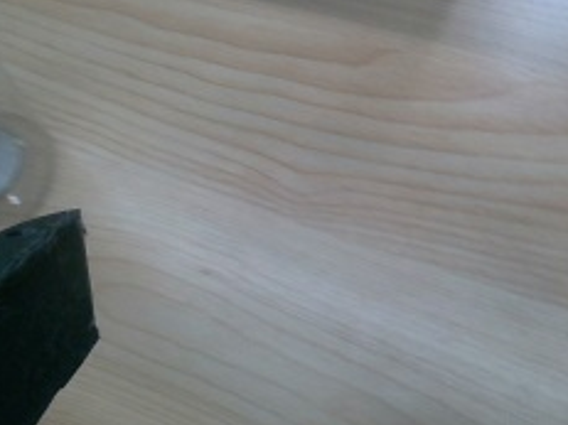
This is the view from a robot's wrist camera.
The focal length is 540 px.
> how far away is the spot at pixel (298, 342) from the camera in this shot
Around 155 millimeters.
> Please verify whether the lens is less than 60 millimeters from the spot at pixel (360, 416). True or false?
False
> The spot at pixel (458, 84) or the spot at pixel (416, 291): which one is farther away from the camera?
The spot at pixel (458, 84) is further.
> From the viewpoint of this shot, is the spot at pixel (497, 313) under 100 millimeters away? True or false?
False
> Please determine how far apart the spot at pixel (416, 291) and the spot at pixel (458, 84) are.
The distance is about 84 millimeters.
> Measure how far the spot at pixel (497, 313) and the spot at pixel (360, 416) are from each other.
Best guess: 49 millimeters.
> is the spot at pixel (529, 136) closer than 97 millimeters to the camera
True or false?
False
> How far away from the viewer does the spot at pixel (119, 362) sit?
Roughly 157 millimeters from the viewpoint.
